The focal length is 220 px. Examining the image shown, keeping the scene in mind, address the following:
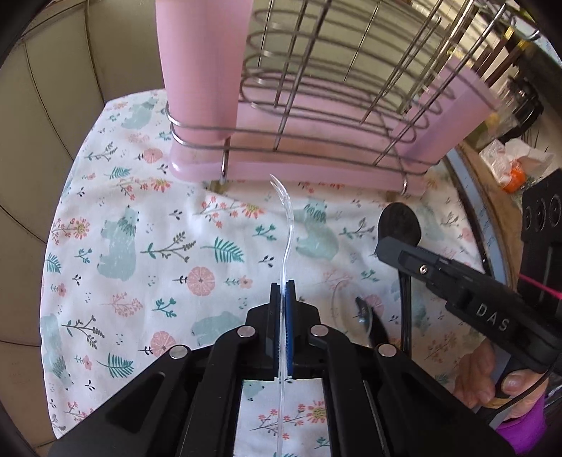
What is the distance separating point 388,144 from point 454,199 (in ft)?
0.480

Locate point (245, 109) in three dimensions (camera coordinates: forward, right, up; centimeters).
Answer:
(18.1, -3.3, 11.0)

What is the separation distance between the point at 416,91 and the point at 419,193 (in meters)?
0.459

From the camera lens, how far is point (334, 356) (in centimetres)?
6.4

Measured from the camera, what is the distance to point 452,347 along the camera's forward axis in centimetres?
15.6

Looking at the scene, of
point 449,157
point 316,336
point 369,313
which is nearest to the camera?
point 316,336

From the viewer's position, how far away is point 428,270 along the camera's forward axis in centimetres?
10.6

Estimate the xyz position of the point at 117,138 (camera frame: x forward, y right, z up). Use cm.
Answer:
(17.7, -17.9, 9.9)

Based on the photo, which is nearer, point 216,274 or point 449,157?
point 216,274

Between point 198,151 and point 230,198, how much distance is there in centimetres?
4.8

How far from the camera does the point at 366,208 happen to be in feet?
0.675

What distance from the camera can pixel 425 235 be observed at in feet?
0.705

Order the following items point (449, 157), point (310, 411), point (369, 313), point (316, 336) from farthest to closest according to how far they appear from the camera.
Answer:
point (449, 157)
point (369, 313)
point (310, 411)
point (316, 336)

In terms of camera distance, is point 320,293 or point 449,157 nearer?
point 320,293

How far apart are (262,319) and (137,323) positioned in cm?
10.4

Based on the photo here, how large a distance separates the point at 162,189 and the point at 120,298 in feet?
0.320

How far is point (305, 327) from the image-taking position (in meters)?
0.085

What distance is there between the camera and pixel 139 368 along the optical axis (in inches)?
4.22

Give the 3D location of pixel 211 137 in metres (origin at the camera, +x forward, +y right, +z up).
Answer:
(0.149, -0.052, 0.068)

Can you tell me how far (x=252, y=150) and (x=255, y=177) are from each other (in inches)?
0.85

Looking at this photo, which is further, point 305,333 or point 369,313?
point 369,313

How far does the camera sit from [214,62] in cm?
9.2

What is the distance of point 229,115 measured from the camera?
0.453ft
